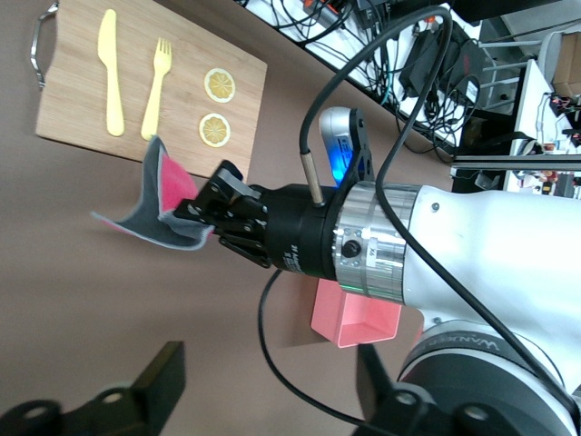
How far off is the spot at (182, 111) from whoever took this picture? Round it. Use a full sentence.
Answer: Looking through the camera, the spot at (182, 111) is about 61 centimetres away.
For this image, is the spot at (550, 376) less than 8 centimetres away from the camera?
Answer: nope
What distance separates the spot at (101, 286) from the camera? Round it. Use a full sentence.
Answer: The depth of the spot at (101, 286) is 56 centimetres.
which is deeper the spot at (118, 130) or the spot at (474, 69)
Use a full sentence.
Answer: Of the spot at (118, 130) and the spot at (474, 69), the camera is farther from the spot at (474, 69).
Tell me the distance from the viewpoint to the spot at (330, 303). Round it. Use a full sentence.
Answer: From the viewpoint of this photo, the spot at (330, 303) is 87 centimetres away.
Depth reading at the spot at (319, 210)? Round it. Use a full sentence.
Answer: The spot at (319, 210) has a depth from the camera of 31 centimetres.
